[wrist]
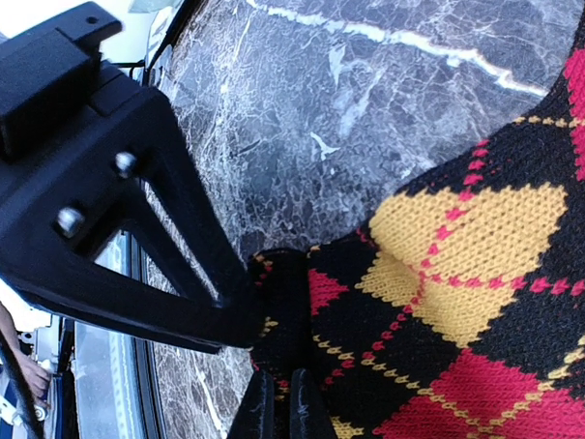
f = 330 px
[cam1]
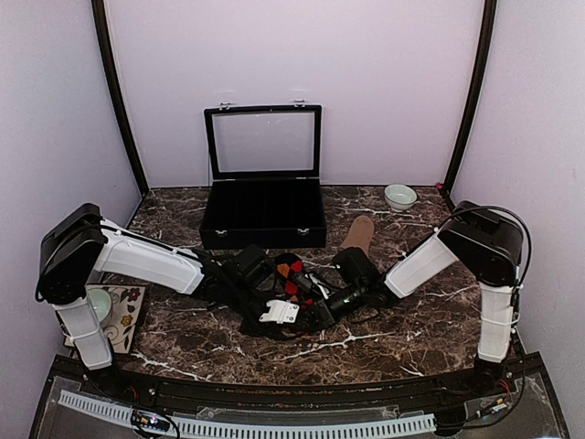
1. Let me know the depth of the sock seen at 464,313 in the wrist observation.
5.3 cm
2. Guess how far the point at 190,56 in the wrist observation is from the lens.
27.9 cm
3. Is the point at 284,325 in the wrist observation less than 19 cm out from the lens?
Yep
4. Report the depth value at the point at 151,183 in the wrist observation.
9.3 cm
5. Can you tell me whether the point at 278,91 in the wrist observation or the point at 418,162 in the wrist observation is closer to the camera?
The point at 418,162 in the wrist observation
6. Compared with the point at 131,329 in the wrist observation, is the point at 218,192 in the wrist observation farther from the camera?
Yep
